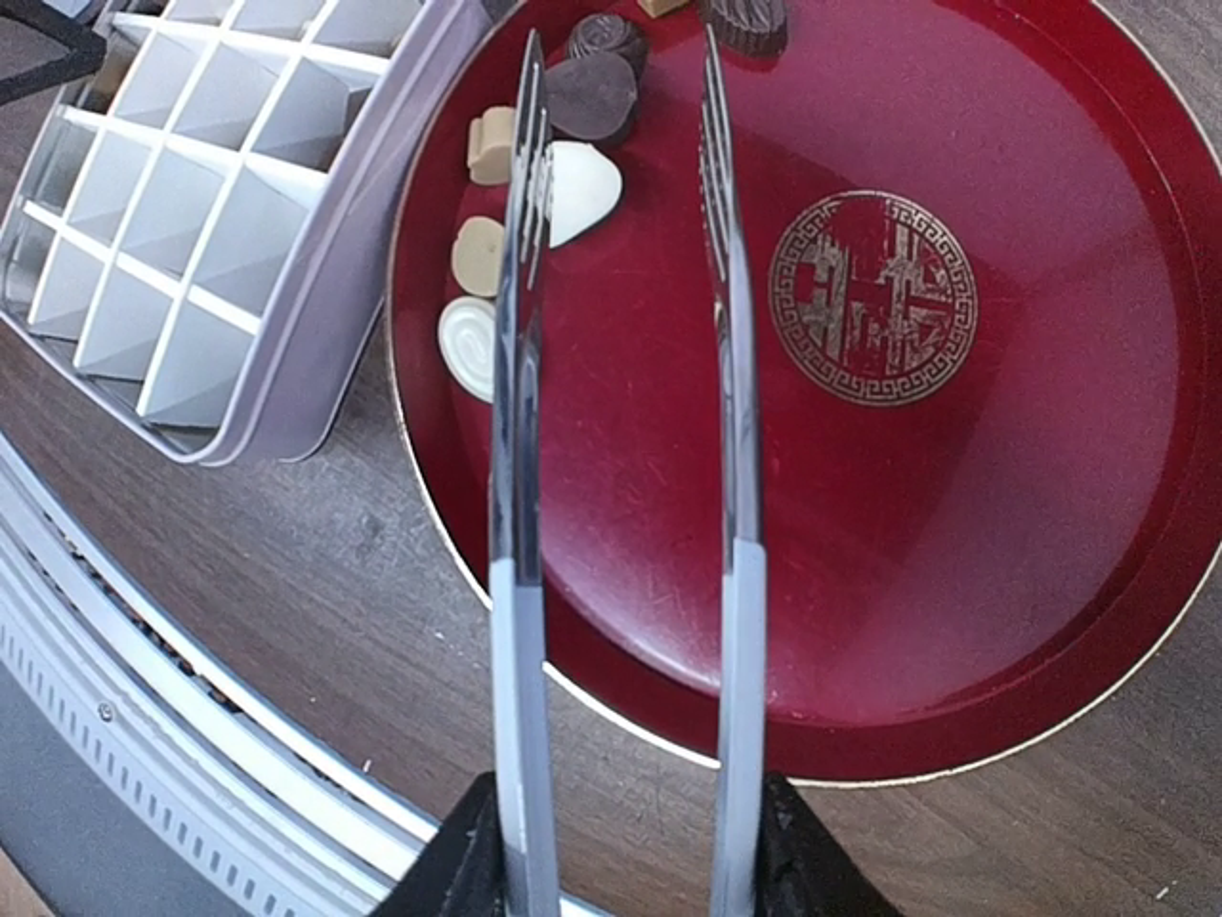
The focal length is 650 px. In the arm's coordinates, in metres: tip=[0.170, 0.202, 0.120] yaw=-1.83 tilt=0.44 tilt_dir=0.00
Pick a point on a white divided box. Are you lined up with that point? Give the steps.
White divided box: pixel (273, 172)
Spot straight below the gripper: (672, 630)
Offset right in the image ≈ -0.111 m
Offset up in the image ≈ 0.143 m
Image right, in the arm's axes = (cos(yaw), sin(yaw)) = (cos(-1.83), sin(-1.83)) = (-0.256, -0.967)
Image up, in the arm's axes = (-sin(yaw), cos(yaw)) = (0.967, -0.256)
Move = offset right × image right + offset up × image up = -0.111 × (-0.256, -0.967) + 0.143 × (0.967, -0.256) = (0.167, 0.071) m
New position = tip + move = (0.170, 0.202) + (0.167, 0.071) = (0.337, 0.273) m
Length of the move = √(0.167² + 0.071²) = 0.181 m
Lined up (within 0.02 m)? 0.181 ≥ 0.02, so no
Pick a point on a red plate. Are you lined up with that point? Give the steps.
Red plate: pixel (982, 191)
Spot straight below the gripper: (672, 630)
Offset right in the image ≈ 0.112 m
Offset up in the image ≈ 0.141 m
Image right, in the arm's axes = (cos(yaw), sin(yaw)) = (cos(-1.83), sin(-1.83)) = (-0.256, -0.967)
Image up, in the arm's axes = (-sin(yaw), cos(yaw)) = (0.967, -0.256)
Move = offset right × image right + offset up × image up = 0.112 × (-0.256, -0.967) + 0.141 × (0.967, -0.256) = (0.108, -0.144) m
New position = tip + move = (0.170, 0.202) + (0.108, -0.144) = (0.278, 0.058) m
Length of the move = √(0.108² + (-0.144)²) = 0.180 m
Lined up (within 0.02 m)? 0.180 ≥ 0.02, so no
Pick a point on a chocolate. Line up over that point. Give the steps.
Chocolate: pixel (608, 33)
Spot straight below the gripper: (672, 630)
Offset right in the image ≈ -0.012 m
Offset up in the image ≈ 0.193 m
Image right, in the arm's axes = (cos(yaw), sin(yaw)) = (cos(-1.83), sin(-1.83)) = (-0.256, -0.967)
Image up, in the arm's axes = (-sin(yaw), cos(yaw)) = (0.967, -0.256)
Move = offset right × image right + offset up × image up = -0.012 × (-0.256, -0.967) + 0.193 × (0.967, -0.256) = (0.190, -0.038) m
New position = tip + move = (0.170, 0.202) + (0.190, -0.038) = (0.360, 0.164) m
Length of the move = √(0.190² + (-0.038)²) = 0.194 m
Lined up to begin with (within 0.02 m)? 0.194 ≥ 0.02, so no
